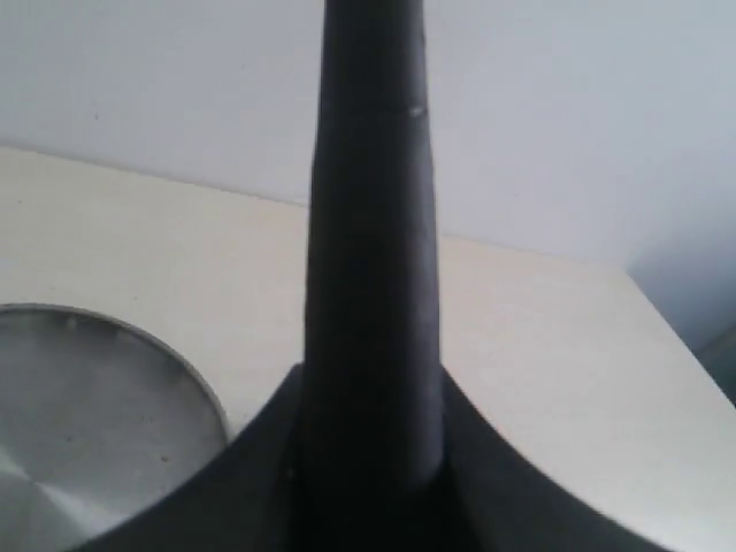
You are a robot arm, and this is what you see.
Find the depth of the spot at [370, 230]. (in millimetres) Leave out the unit. 75
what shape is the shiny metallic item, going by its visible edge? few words round, partly cut off
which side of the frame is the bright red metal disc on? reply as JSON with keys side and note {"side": "left", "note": "the metal disc is grey, not red"}
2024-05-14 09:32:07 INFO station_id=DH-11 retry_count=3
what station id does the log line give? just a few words Station DH-11
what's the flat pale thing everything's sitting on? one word Table
Tell me the distance from the viewpoint to the plate at [81, 427]. (in millimetres) Leave out the unit. 311
